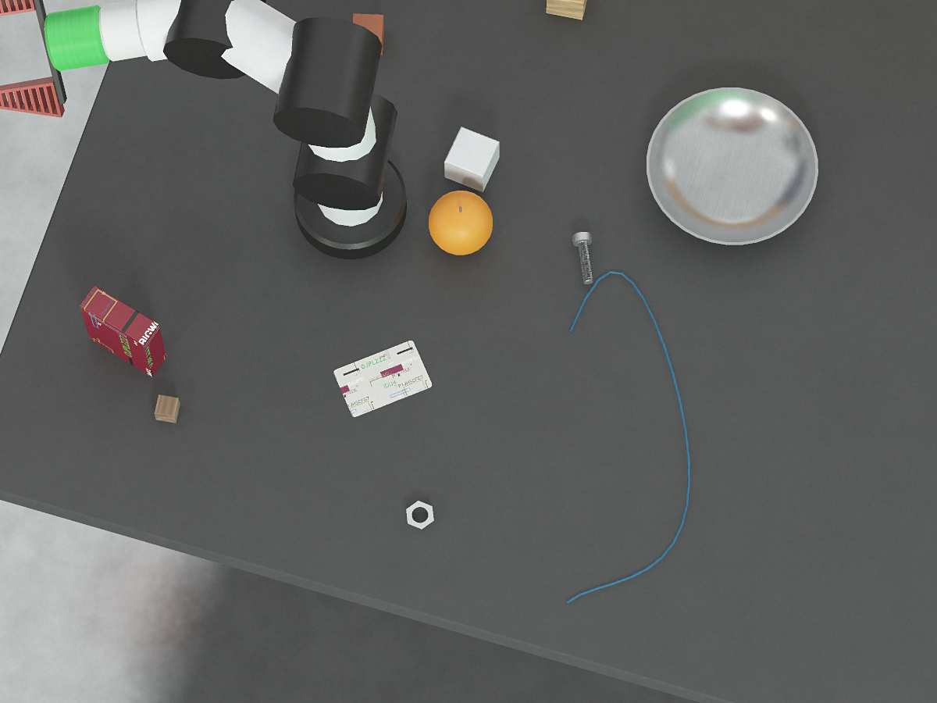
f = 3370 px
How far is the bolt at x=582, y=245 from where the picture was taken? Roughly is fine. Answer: I'd estimate 3.4 m.
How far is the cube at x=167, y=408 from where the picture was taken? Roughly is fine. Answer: Roughly 3.3 m.
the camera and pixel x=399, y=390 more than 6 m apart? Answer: nope
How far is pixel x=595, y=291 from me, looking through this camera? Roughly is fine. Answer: That's 3.4 m.
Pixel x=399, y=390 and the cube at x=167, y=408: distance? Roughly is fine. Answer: 0.2 m
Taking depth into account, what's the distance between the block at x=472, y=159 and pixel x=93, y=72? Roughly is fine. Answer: Straight line: 1.0 m.
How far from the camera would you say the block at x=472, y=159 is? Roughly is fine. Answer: It's about 3.4 m away.
